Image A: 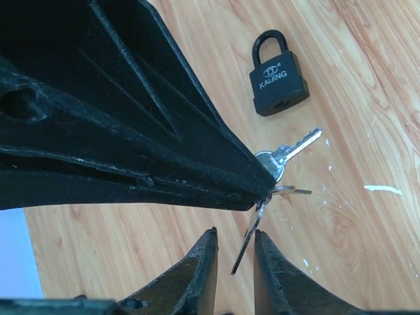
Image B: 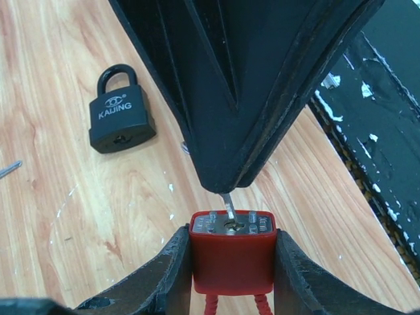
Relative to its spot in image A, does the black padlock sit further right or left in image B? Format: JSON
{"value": "left"}

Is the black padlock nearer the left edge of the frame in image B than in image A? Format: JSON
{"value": "yes"}

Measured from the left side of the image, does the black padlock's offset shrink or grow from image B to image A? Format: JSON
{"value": "grow"}

